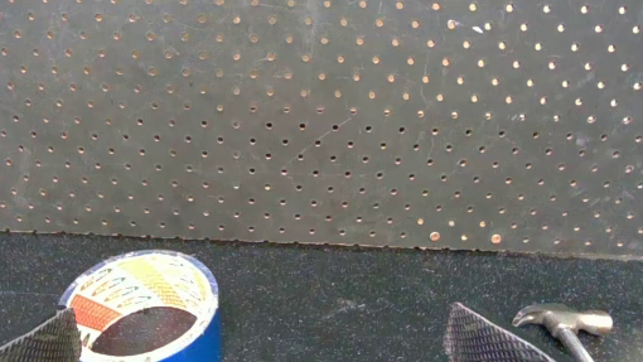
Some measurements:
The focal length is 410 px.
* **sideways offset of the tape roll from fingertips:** left 86 mm
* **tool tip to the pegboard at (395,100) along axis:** 236 mm
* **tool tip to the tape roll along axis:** 141 mm
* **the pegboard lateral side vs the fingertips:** right
